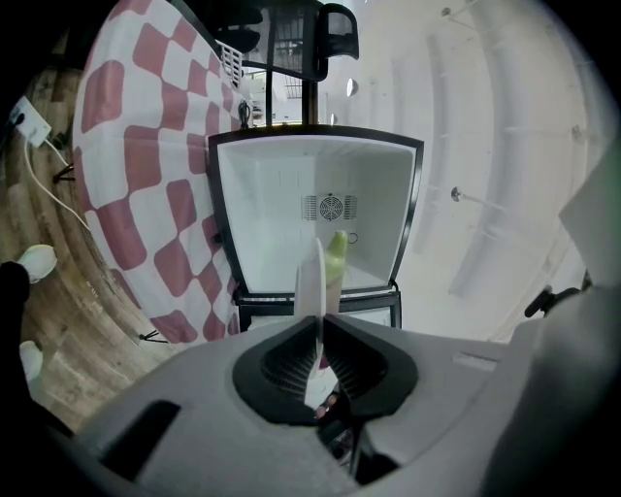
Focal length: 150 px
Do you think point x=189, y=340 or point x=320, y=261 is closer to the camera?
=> point x=320, y=261
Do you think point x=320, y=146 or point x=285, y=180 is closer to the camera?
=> point x=320, y=146
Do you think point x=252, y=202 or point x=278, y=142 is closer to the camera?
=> point x=278, y=142
